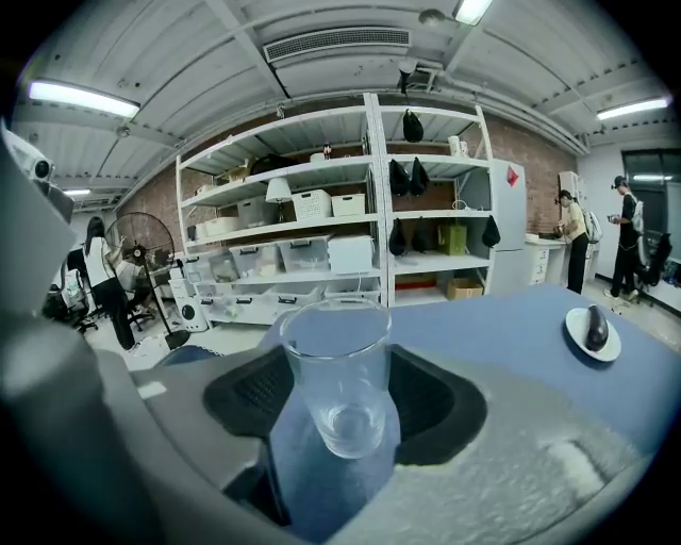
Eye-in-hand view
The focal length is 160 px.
From where this photo was taken, how far away is the spot at (276, 215)?
A: 269 centimeters B: 135 centimeters
=> B
The spot at (412, 336) vs the spot at (461, 225), which is nearer the lens?
A: the spot at (412, 336) B: the spot at (461, 225)
=> A
For the log: distance between the spot at (276, 215) and the spot at (425, 277)?
A: 678 centimeters B: 339 centimeters C: 1356 centimeters D: 169 centimeters
=> D
Camera-wise, the spot at (425, 277) or the spot at (417, 256), which is closer?
A: the spot at (417, 256) B: the spot at (425, 277)
=> A
depth of the spot at (446, 295)
A: 146 centimeters B: 69 centimeters
=> A
How much distance separates the camera from the spot at (317, 145)?
A: 264 centimeters B: 146 centimeters
=> B
Distance from the spot at (412, 336) to the spot at (461, 225)?
A: 517 centimeters B: 183 centimeters C: 307 centimeters D: 109 centimeters
=> B
